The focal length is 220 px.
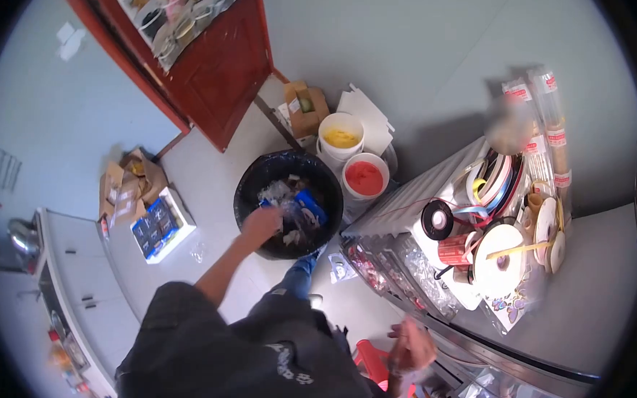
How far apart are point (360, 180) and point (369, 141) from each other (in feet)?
0.68

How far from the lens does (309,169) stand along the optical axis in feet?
3.57

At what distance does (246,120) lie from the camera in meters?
1.61

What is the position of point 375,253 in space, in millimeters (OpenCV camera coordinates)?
(169, 159, 628)

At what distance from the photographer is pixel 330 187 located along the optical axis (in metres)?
1.04

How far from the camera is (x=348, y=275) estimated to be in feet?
3.52

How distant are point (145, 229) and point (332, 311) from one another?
1479 millimetres

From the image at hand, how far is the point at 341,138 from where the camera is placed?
1.19 meters

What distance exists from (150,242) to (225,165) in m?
0.81

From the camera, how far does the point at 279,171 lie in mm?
1119

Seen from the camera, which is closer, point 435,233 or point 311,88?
point 435,233

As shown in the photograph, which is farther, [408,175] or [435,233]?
[408,175]

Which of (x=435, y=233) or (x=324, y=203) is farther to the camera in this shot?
(x=324, y=203)

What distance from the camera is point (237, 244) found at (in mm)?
469

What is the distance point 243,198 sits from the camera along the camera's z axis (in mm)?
1032

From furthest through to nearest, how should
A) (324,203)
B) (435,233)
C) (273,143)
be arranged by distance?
(273,143) > (324,203) > (435,233)

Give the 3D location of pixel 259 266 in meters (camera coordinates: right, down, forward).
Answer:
(-0.413, 0.481, 1.486)

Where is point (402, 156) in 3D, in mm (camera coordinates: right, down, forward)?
(429, -214, 1072)

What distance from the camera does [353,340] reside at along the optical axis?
1.39m

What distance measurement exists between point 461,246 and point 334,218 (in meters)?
0.69

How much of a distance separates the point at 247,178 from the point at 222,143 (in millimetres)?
661

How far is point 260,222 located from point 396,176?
96.4cm

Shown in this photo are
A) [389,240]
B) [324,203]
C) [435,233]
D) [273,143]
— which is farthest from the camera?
[273,143]
